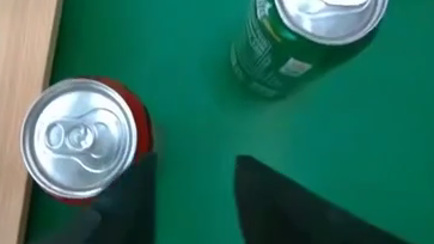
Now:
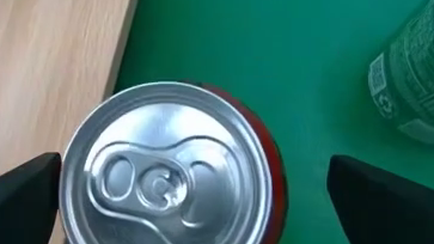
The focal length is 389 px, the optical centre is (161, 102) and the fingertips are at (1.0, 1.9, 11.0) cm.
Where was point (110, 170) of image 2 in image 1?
[50, 132]
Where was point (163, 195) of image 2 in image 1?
[80, 142]
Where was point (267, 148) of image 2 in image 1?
[134, 112]
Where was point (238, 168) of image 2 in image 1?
[120, 124]
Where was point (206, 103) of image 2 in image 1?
[101, 90]
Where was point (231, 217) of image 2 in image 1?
[117, 150]
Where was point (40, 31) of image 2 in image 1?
out of view
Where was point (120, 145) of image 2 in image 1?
[53, 117]
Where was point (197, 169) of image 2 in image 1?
[98, 127]
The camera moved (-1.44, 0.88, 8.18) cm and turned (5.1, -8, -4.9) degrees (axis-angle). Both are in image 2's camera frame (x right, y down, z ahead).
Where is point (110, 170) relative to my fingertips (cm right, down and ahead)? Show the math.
Match in image 1: (50, 132)
Lens distortion: small, but the shift is too small to rely on once the turn is undone
Depth by eye ~ 10.0 cm
Right of the camera = (x - centre x) * depth / focal length = (110 - 161) * 10.0 / 389 = -1.3 cm
Down from the camera = (y - centre y) * depth / focal length = (170 - 102) * 10.0 / 389 = 1.7 cm
From the fingertips = (right, down, depth) - fingertips = (-1.3, 1.7, 10.0) - (1.0, 1.9, 11.0) = (-2.3, -0.2, -1.0) cm
Would the fingertips close on that exact spot? maybe
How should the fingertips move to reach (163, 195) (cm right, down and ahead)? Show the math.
Match in image 1: (80, 142)
Lens distortion: small
Corrected for the turn = (80, 142) rotated by (-5.1, 8, 4.9) degrees = (130, 172)
Parallax in x = 130 - 163 = -33 px
Pixels from centre = 130 - 161 = -31 px
Depth = (focal length * move right - pixels from centre * move ahead) / parallax = (389 * (-1.44) - (-31) * 8.18) / (-33) = (-560.16 - (-253.58)) / (-33) = -306.58 / (-33) = 9.3 cm
Right of the camera = (x - centre x) * depth / focal length = (163 - 161) * 9.3 / 389 = 0.0 cm
Down from the camera = (y - centre y) * depth / focal length = (195 - 102) * 9.3 / 389 = 2.2 cm
From the fingertips = (right, down, depth) - fingertips = (0.0, 2.2, 9.3) - (1.0, 1.9, 11.0) = (-1.0, 0.3, -1.7) cm
Would the fingertips close on that exact spot? yes
